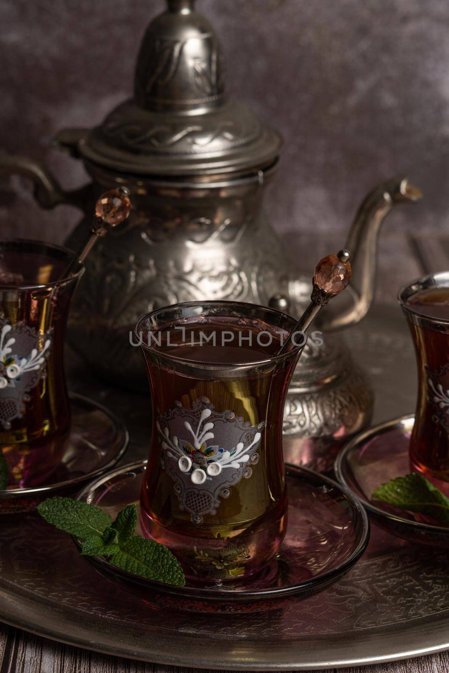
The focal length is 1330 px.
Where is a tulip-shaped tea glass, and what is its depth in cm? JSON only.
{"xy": [217, 433], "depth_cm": 48.3}
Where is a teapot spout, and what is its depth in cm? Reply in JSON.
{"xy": [370, 245], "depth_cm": 67.0}
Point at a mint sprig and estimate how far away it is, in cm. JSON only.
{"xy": [113, 538], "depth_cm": 49.6}
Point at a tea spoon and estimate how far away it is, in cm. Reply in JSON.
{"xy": [323, 289], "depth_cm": 48.5}
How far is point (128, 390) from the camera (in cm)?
68.5
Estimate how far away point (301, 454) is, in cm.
61.3
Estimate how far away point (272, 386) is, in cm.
48.6
